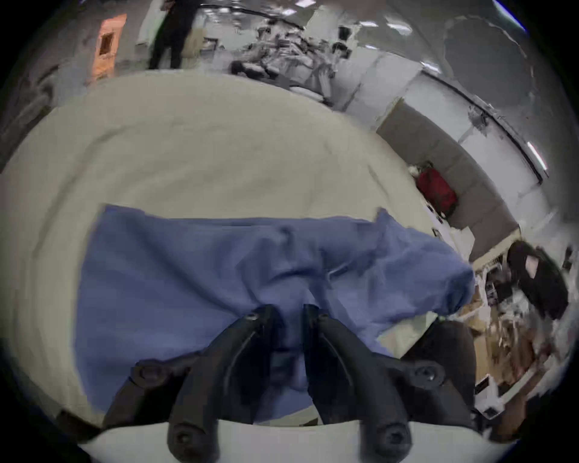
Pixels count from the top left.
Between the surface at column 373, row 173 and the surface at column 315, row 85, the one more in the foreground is the surface at column 373, row 173.
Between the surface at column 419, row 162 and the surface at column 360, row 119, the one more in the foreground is the surface at column 419, row 162.
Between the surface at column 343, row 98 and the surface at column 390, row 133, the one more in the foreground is the surface at column 390, row 133.
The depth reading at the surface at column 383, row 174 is 40.2cm.
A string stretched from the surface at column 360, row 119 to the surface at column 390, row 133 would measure 199.9cm.
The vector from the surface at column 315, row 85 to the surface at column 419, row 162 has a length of 213.2cm.
